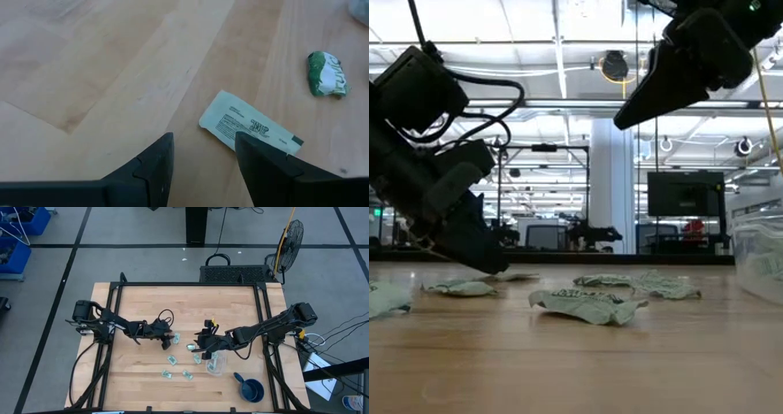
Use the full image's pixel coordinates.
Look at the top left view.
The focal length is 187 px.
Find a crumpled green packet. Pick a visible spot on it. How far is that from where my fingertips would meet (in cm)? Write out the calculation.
Where the fingertips would meet: pixel (203, 137), depth ≈ 11.0 cm
Crumpled green packet: pixel (327, 72), depth ≈ 14.7 cm
Forward = object depth - fingertip depth = 14.7 - 11.0 = 3.7 cm
Right of the fingertips ≈ 10.3 cm
Down from the fingertips ≈ -4.5 cm
Straight-line distance = sqrt(forward^2 + right^2 + down^2) = sqrt(3.7^2 + 10.3^2 + (-4.5)^2) = 11.8 cm
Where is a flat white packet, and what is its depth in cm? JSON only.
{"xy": [250, 124], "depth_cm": 12.0}
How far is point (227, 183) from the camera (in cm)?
10.5
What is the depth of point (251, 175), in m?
0.085
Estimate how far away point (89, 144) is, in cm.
10.3
